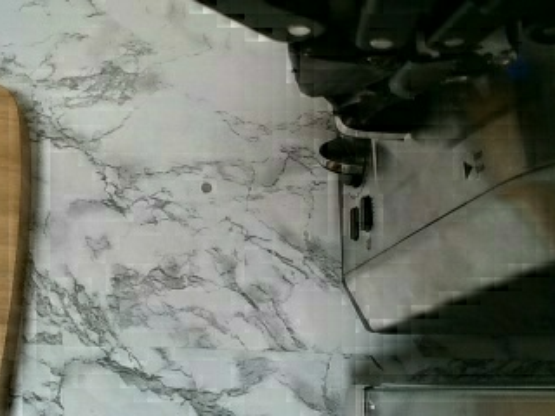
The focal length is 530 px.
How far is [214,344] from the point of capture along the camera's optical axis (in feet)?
0.887

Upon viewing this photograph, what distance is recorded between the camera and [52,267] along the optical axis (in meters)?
0.268

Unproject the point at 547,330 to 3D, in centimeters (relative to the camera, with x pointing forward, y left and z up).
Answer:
(30.6, -15.0, -6.8)

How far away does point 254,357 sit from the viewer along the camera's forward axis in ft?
0.892

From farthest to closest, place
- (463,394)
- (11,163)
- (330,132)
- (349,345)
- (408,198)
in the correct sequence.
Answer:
(330,132), (349,345), (11,163), (408,198), (463,394)

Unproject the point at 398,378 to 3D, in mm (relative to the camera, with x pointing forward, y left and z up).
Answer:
(282, -62, -89)

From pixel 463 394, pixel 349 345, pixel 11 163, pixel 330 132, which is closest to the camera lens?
pixel 463 394

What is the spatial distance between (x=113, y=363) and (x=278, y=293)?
8.9 cm

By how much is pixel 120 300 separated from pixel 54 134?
3.91 inches

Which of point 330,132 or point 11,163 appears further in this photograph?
point 330,132

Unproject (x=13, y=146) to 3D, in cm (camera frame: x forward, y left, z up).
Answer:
(26.4, 13.2, 3.1)

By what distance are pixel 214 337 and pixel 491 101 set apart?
0.177m

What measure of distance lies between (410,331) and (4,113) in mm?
240

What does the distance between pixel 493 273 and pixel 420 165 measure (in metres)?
0.047

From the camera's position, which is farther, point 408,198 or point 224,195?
point 224,195

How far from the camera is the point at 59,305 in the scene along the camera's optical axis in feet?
0.862

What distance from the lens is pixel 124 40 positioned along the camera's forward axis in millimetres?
315

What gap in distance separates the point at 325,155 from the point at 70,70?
0.524ft

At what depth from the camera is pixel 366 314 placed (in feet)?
0.838

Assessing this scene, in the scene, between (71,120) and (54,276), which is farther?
(71,120)

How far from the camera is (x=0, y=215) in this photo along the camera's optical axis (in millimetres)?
254

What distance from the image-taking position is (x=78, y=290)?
267mm

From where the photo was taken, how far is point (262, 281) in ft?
0.935
